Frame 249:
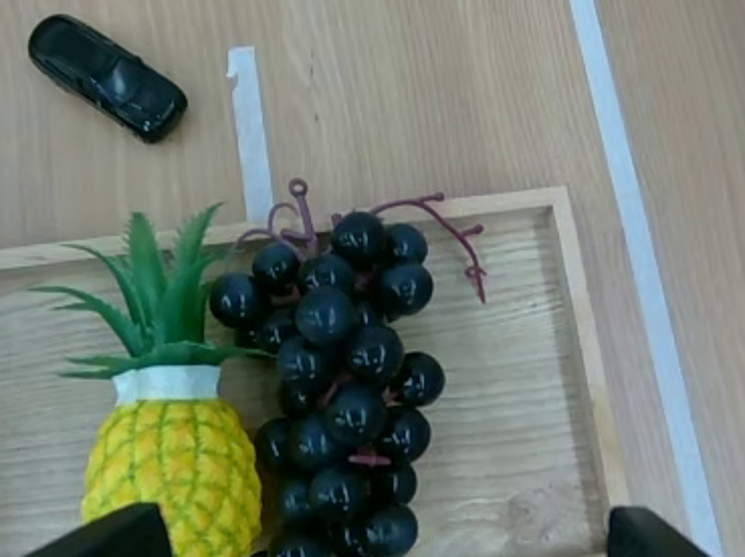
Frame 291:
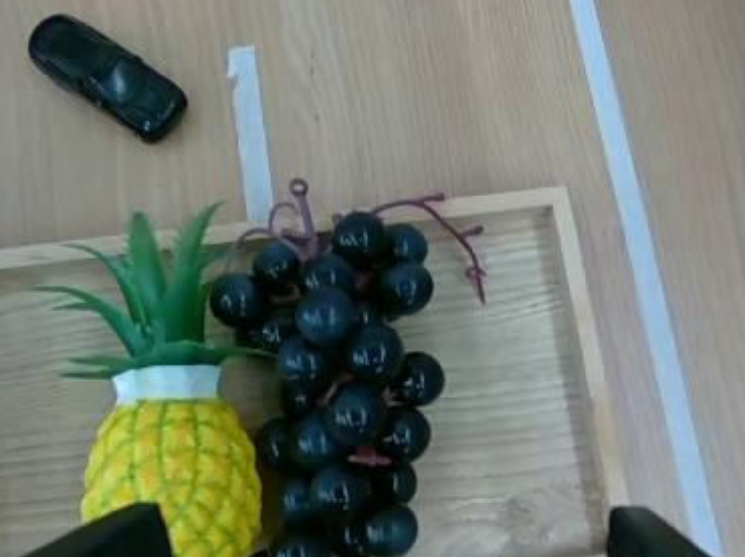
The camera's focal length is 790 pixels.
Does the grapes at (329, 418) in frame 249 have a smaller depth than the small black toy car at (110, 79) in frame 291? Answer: yes
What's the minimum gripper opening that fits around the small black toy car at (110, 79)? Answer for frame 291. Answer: 1.0 inches
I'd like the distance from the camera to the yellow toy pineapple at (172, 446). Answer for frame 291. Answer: 10.1 inches
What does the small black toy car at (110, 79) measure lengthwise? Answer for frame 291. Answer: 2.8 inches
